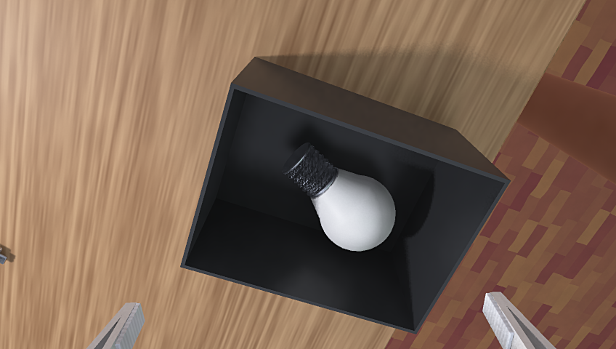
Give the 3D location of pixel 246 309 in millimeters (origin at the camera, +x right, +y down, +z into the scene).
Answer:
(-51, 112, 339)

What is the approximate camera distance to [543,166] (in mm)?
1183

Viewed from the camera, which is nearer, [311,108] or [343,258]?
[311,108]

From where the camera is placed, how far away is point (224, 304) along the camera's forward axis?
0.337m

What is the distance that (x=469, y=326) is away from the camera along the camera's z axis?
56.42 inches

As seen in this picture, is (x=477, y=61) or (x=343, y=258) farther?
(x=343, y=258)

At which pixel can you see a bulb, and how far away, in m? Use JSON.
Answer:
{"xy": [343, 200], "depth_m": 0.246}

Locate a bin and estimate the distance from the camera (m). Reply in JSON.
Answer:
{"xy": [284, 221], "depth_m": 0.297}

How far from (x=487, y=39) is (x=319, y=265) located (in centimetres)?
17.6

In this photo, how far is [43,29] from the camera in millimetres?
250

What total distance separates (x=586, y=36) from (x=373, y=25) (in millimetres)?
1069

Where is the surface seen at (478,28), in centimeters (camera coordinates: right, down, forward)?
(10.4, -8.9, 24.8)

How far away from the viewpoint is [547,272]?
1.336 metres

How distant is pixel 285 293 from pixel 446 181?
12.3 centimetres

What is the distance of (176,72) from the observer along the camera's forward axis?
10.23 inches

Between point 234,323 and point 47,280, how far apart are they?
0.505ft

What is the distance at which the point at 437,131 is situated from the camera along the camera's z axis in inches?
9.61

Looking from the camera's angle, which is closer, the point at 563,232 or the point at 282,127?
the point at 282,127

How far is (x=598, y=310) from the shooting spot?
1.398 metres
